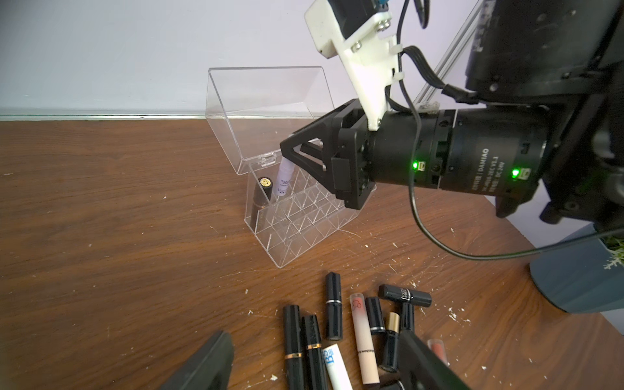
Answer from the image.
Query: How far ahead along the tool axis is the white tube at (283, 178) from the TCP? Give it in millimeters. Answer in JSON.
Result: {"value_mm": 208}
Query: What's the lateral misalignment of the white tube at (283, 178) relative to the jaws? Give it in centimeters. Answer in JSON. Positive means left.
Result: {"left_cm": 3.7}
